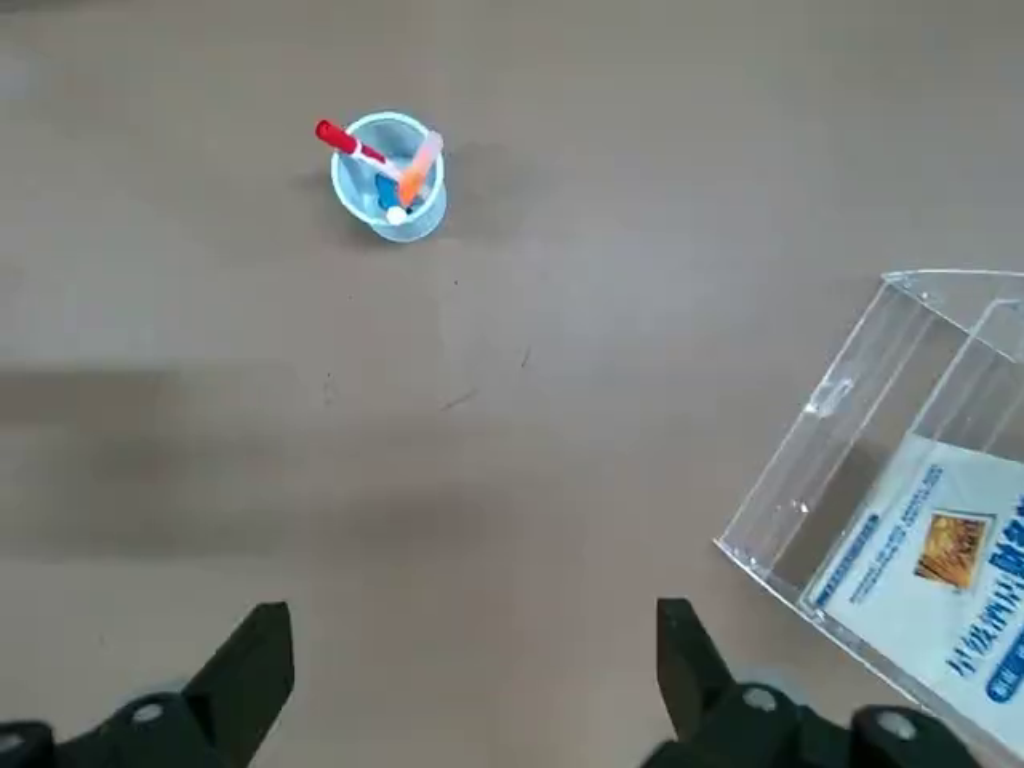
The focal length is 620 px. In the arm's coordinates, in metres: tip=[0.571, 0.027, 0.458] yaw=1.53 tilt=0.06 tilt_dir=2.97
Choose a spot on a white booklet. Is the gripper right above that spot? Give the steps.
White booklet: pixel (922, 580)
Spot straight below the gripper: (503, 418)
Offset right in the picture ≈ 0.316 m
Offset up in the picture ≈ -0.109 m
Picture right, in the arm's axes = (cos(yaw), sin(yaw)) = (cos(1.53), sin(1.53)) = (0.041, 0.999)
Picture up, in the arm's axes = (-sin(yaw), cos(yaw)) = (-0.999, 0.041)
Move = offset right * picture right + offset up * picture up = 0.316 * (0.041, 0.999) + (-0.109) * (-0.999, 0.041) = (0.122, 0.311) m
New position = tip + move = (0.571, 0.027) + (0.122, 0.311) = (0.693, 0.338) m
Length of the move = sqrt(0.122^2 + 0.311^2) = 0.334 m
Lined up (within 0.02 m)? 0.334 >= 0.02, so no
